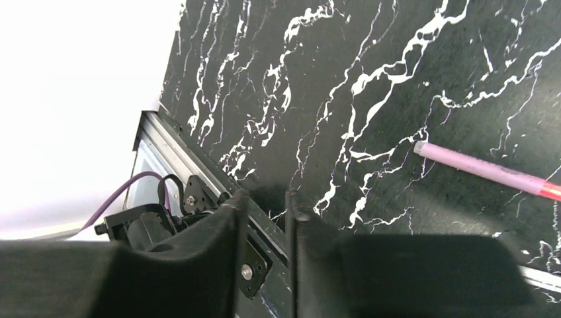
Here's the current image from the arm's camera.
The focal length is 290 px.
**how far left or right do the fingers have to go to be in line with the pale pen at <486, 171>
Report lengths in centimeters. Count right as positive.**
15.1

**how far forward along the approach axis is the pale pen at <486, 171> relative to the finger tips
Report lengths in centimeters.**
3.7

